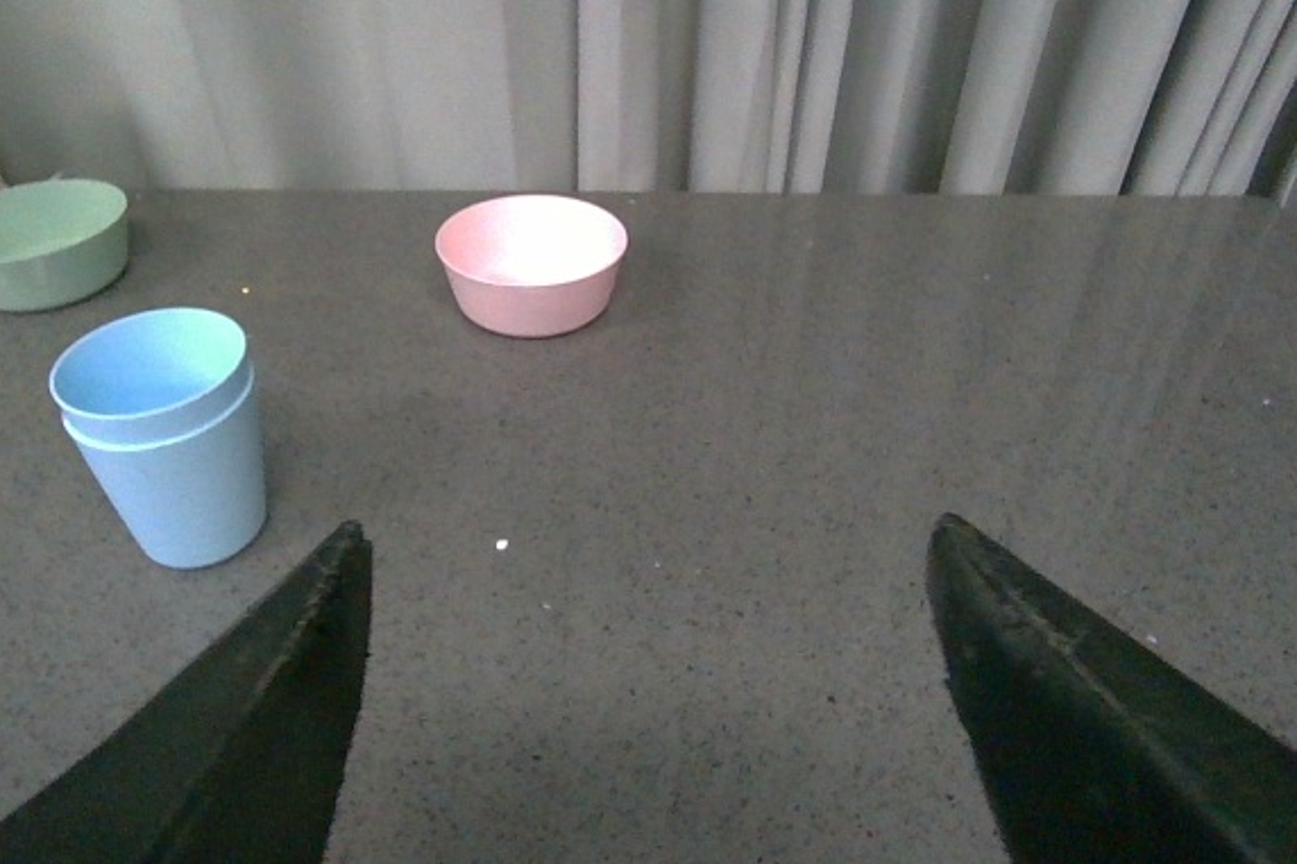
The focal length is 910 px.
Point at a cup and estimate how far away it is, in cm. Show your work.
Location: (171, 497)
Opposite edges: (134, 315), (205, 565)
Size in pixels = √((205 - 134)² + (565 - 315)²) = 260 px
Real size ≈ 11.7 cm
Distance = focal length × real size / size in pixels = 910 × 11.7 / 260 = 41.0 cm
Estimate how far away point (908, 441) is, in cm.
47.9
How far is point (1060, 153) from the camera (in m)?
0.728
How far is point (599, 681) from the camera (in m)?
0.353
